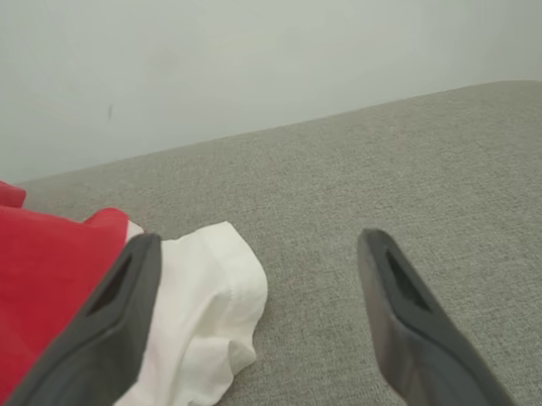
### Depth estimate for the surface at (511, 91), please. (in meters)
Somewhere near 0.433 meters.

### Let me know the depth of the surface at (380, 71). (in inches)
22.1 inches or so.

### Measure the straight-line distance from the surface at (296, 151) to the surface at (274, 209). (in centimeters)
It's about 8.3 centimeters.

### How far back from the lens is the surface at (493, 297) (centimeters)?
That's 21.7 centimeters.

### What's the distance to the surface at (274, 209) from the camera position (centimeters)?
Roughly 29.7 centimeters from the viewpoint.

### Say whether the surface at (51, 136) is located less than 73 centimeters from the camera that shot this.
Yes.

